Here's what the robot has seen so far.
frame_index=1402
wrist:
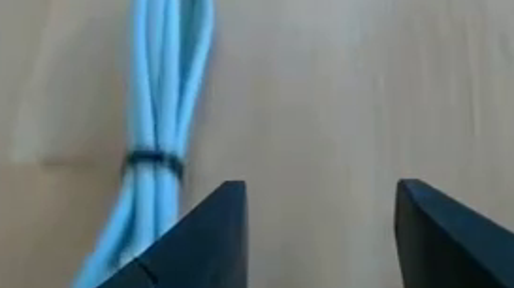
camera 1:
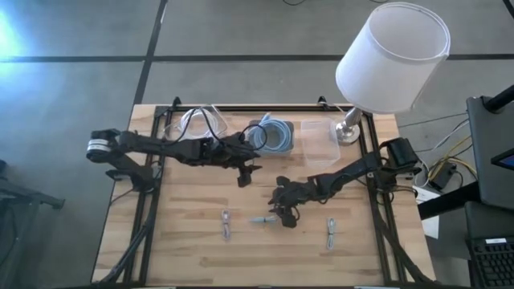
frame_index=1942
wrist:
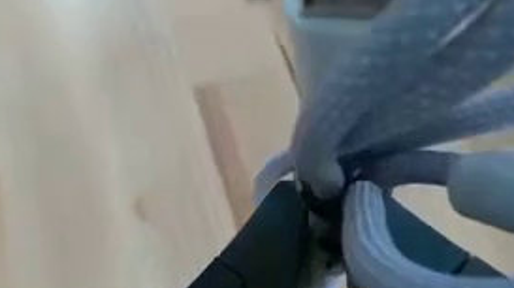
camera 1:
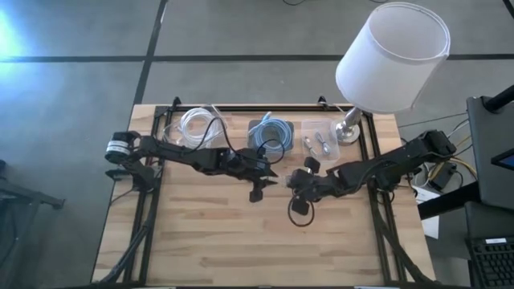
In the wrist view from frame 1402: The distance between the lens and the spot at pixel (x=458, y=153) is fourteen centimetres.
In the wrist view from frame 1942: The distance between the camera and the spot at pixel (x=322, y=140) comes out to nine centimetres.
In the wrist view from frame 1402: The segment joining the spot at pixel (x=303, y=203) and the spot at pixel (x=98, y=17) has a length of eight centimetres.
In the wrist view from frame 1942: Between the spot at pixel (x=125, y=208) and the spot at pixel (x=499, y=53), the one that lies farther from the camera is the spot at pixel (x=125, y=208).
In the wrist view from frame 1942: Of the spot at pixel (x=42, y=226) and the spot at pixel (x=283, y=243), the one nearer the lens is the spot at pixel (x=283, y=243).
